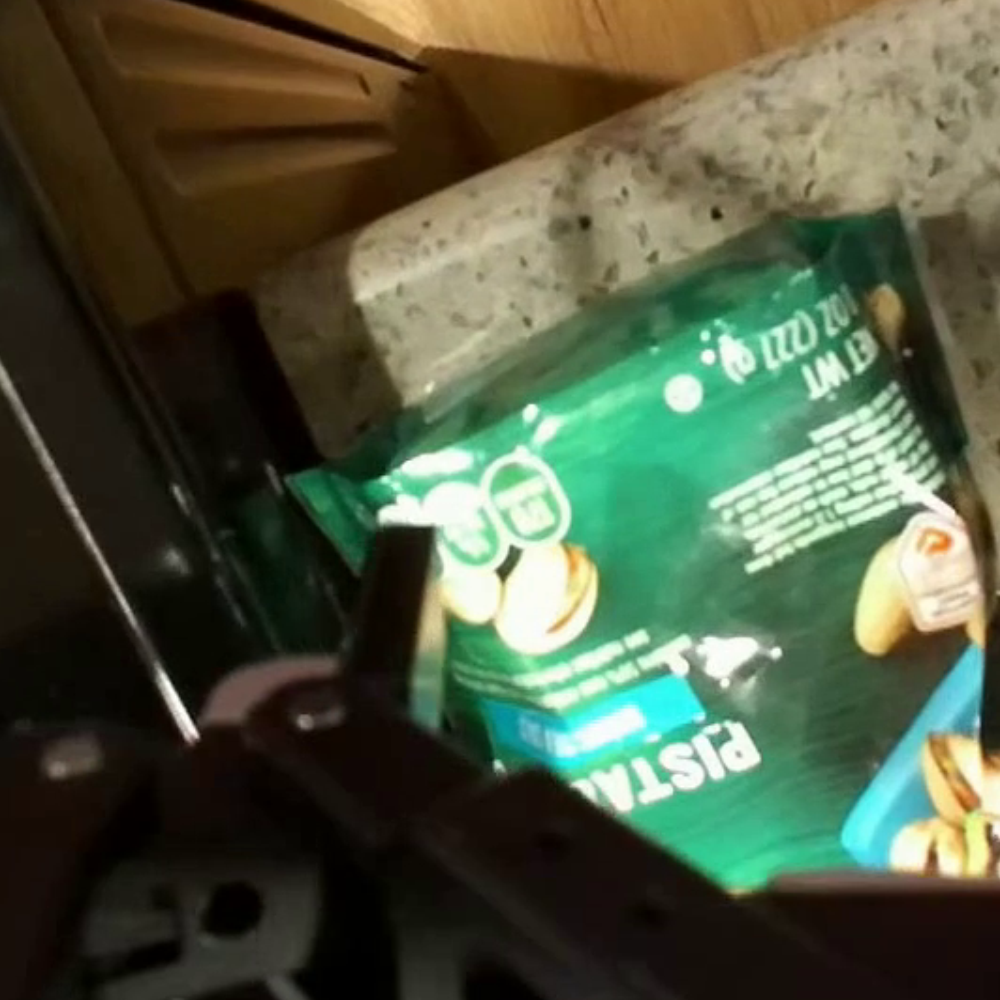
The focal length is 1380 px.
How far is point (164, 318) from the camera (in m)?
0.222
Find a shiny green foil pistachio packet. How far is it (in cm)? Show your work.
Location: (685, 482)
Opposite edges: (576, 316), (852, 801)
Size in the image = √((852 − 576)² + (801 − 316)²) = 558 px
True size ≈ 9.3 cm
Depth = focal length × true size / size in the image = 1380 × 9.3 / 558 = 23.0 cm
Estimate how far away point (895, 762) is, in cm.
22.4
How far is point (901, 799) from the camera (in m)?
0.225
